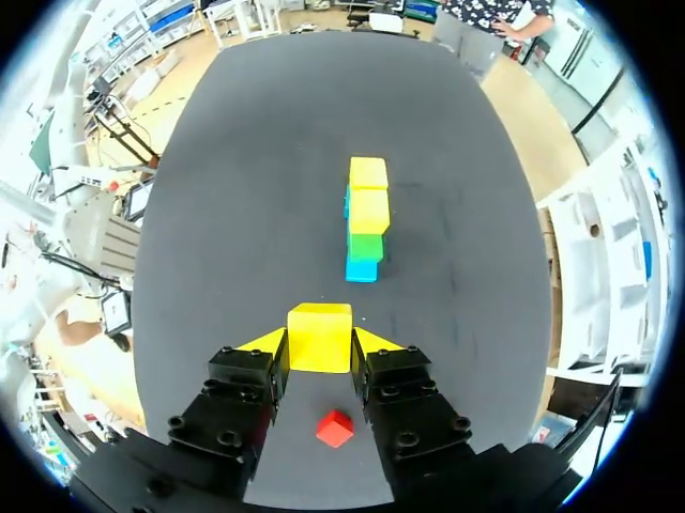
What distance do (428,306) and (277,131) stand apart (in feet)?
1.05

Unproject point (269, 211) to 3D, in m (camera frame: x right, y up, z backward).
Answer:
(-0.074, 0.048, -0.275)

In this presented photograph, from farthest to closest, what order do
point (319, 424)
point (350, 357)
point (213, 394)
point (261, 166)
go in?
point (261, 166) > point (319, 424) > point (350, 357) > point (213, 394)

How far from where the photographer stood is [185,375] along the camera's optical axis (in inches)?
8.97

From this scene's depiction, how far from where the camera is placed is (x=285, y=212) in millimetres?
274

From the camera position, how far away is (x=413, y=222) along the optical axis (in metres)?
0.26

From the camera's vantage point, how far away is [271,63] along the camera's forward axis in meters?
0.36

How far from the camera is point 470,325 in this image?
0.23 m

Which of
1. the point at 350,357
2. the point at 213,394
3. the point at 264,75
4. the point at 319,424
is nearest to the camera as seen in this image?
the point at 213,394

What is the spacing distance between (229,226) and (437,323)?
0.28 meters

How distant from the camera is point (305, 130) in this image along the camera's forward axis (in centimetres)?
30.5

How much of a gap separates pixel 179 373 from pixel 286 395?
15.8 centimetres

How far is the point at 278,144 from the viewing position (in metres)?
0.30

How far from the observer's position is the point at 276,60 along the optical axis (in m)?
0.37

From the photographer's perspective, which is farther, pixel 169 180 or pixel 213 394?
pixel 169 180

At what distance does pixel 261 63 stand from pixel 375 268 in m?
0.50

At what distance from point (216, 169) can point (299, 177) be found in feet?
0.44

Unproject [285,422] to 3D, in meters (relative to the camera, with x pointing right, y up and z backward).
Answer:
(-0.053, -0.212, -0.212)

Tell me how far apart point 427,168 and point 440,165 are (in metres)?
0.02

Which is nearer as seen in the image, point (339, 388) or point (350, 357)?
point (350, 357)

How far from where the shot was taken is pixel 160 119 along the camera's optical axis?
1.43 m

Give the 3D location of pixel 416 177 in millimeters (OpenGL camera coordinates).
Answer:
(119, 97, -279)

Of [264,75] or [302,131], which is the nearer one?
[302,131]
